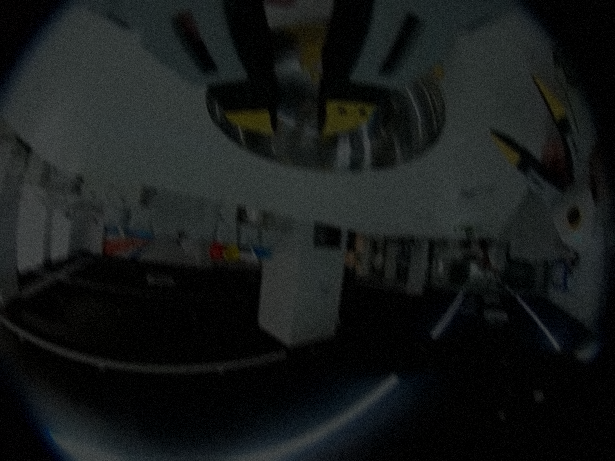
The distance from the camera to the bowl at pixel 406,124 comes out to 15.7 cm.
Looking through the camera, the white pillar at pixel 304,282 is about 287.7 cm away.
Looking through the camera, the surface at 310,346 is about 313.0 cm away.
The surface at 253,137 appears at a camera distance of 19.4 cm.
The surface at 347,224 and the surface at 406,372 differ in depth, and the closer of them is the surface at 347,224.
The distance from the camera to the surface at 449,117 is 19.0 cm.
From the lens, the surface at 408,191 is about 52.6 cm away.
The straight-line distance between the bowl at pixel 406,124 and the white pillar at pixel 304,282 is 285.7 cm.
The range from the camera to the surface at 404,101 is 13.9 cm.
